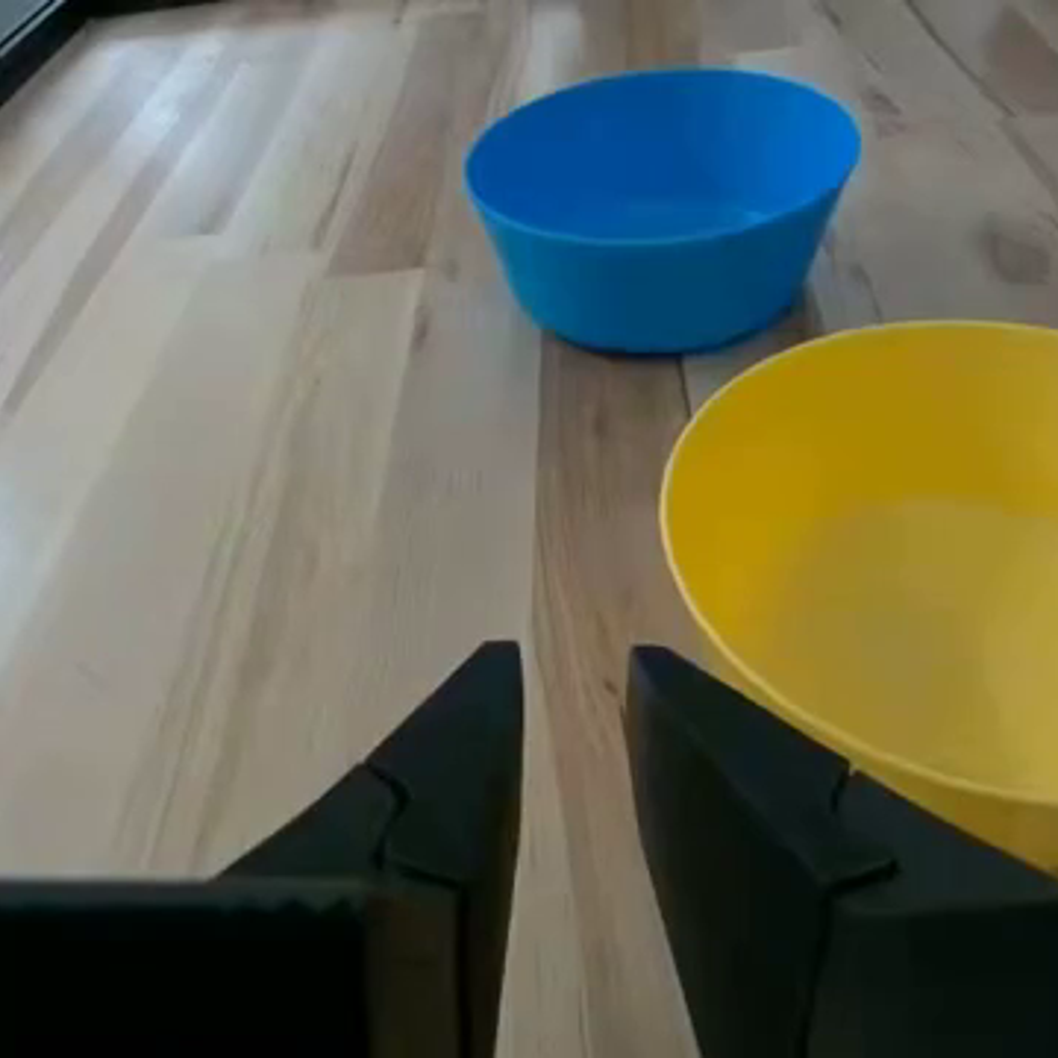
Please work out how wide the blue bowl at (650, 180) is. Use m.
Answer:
0.098 m
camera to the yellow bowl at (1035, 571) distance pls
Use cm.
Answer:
21.4 cm
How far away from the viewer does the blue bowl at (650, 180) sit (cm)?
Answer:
34.7 cm
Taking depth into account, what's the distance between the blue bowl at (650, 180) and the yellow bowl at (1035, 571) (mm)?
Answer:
203 mm
